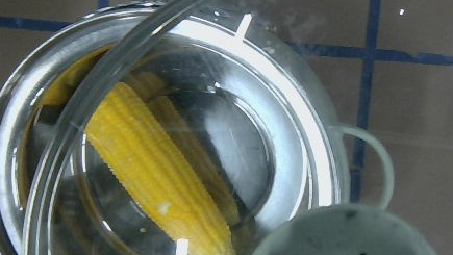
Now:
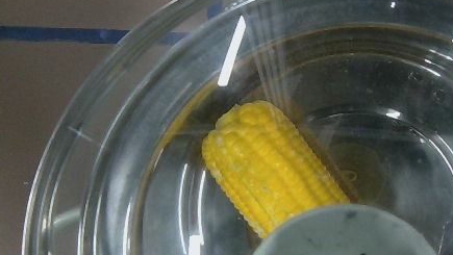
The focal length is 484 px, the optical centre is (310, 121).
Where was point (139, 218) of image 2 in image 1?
[24, 154]
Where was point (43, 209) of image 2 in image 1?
out of view
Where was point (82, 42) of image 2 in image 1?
[3, 26]
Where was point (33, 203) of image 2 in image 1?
out of view
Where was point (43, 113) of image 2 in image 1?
out of view
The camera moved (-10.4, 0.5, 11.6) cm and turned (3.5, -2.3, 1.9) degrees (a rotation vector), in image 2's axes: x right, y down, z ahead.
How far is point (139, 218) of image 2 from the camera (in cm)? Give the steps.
In image 1: (24, 154)
Lens distortion: small
Without the rotation = (24, 154) rotated by (-3.5, 2.3, -1.9) degrees = (50, 192)
Shift in x = 50 - 139 = -89 px
Pixels from centre = 50 - 310 = -260 px
Depth = (focal length × move right - pixels from centre × move ahead) / shift = (484 × (-10.4) - (-260) × 11.6) / (-89) = (-5033.6 - (-3016)) / (-89) = -2017.6 / (-89) = 22.7 cm
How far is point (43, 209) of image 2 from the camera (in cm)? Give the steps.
In image 1: out of view, so can't triangulate
Estimated depth ≈ 19.4 cm
